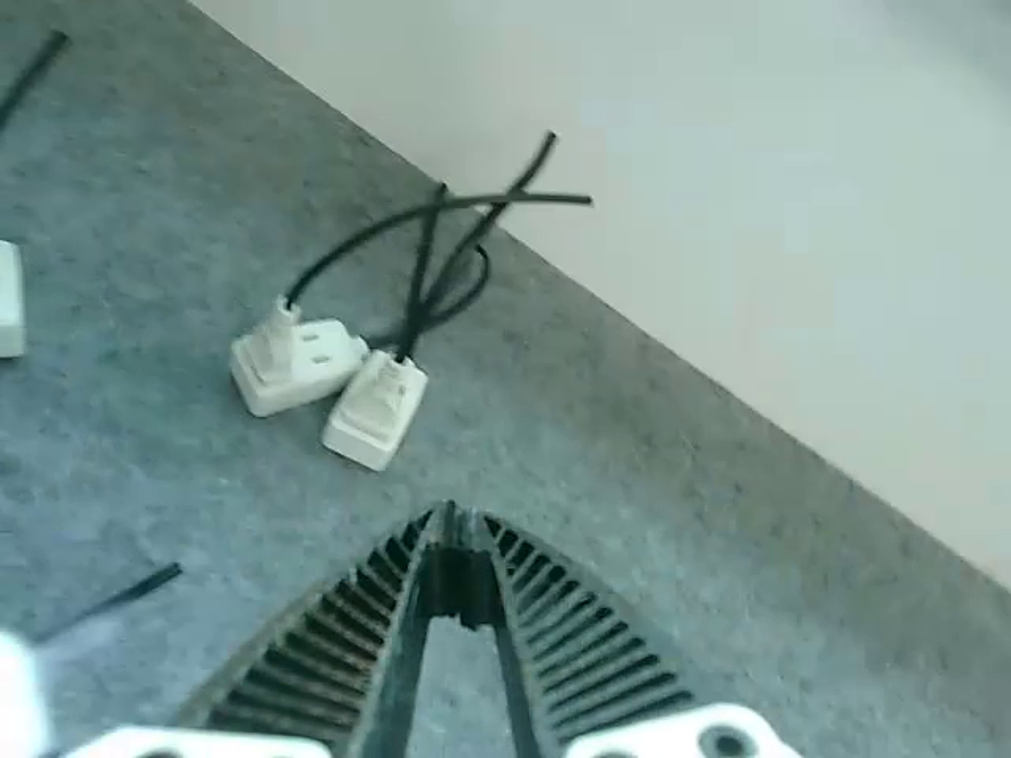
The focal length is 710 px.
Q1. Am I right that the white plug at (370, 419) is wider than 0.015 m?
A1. yes

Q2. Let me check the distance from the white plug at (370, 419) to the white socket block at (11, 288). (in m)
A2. Roughly 0.142 m in a straight line.

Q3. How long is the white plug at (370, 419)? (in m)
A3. Probably 0.046 m.

